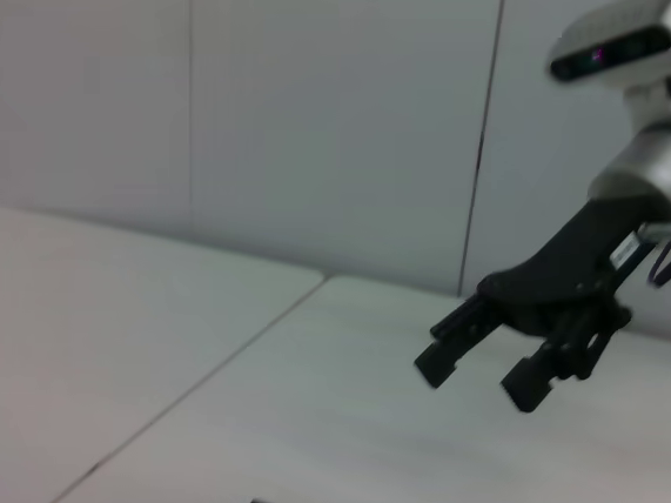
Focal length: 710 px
How far back from the lens is point <428, 104>? [inches] A rough figure will do. Say it as you would aloud.
thirty-four inches
Okay, how far behind point <601, 493> does point <519, 351> sit? [inches] A rough figure will do. Say it as you would aloud.
nine inches
is the camera less than 50 inches away from point <410, 2>
(Y/N)
Y
